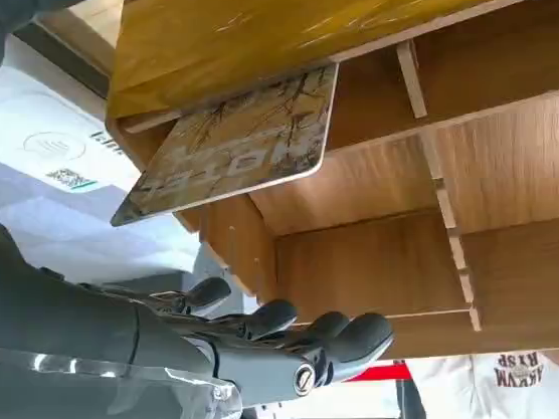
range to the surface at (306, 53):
4.9 inches
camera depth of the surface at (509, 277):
8.4 inches
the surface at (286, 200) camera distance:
9.1 inches
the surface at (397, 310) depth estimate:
8.2 inches
